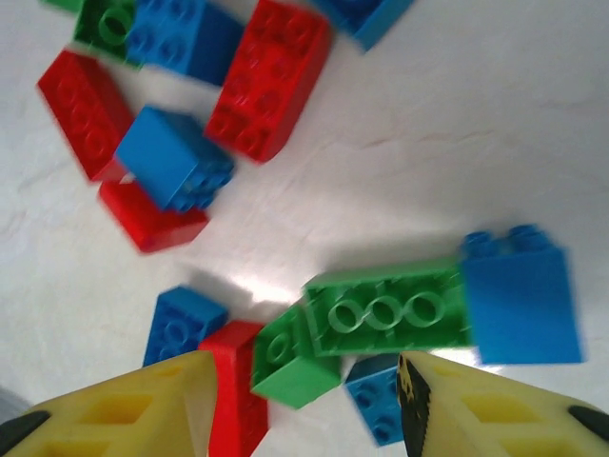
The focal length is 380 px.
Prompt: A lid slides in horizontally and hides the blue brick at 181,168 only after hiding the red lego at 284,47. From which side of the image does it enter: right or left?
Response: Right.

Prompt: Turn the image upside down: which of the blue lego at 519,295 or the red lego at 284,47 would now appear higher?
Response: The blue lego.

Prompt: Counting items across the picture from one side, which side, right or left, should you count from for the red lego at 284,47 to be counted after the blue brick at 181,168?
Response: Left.

